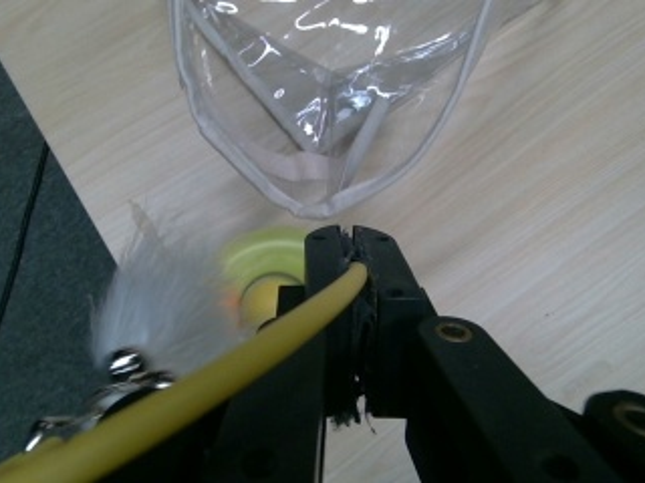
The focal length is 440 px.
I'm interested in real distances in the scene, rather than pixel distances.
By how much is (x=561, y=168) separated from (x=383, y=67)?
153 mm

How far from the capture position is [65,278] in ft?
3.023

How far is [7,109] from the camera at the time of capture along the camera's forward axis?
0.994m

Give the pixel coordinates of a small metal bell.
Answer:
(123, 365)

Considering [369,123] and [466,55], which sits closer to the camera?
[369,123]

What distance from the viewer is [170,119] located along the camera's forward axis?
32.9 centimetres

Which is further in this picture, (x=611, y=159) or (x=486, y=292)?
(x=611, y=159)

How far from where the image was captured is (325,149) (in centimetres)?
32.5

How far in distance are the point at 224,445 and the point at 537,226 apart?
31.8 cm

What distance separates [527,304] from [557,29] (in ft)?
0.731

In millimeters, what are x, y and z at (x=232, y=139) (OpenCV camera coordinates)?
(-44, -50, 213)

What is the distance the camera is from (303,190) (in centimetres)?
23.4

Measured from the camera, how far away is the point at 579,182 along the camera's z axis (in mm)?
328

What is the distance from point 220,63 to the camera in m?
0.338

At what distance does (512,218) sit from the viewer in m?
0.321

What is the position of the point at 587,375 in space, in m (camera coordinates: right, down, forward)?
(0.180, 0.091, 0.301)

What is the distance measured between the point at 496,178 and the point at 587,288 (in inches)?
3.94

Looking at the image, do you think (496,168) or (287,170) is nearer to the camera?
(287,170)
